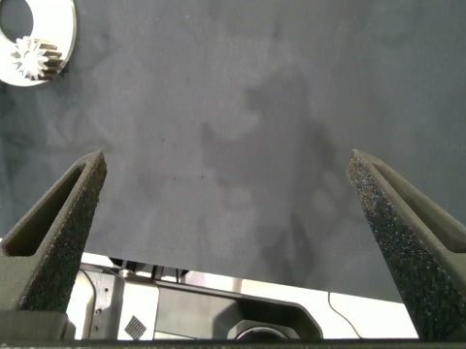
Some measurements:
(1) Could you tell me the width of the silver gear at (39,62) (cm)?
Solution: 4.5
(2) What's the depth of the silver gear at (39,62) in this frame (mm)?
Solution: 305
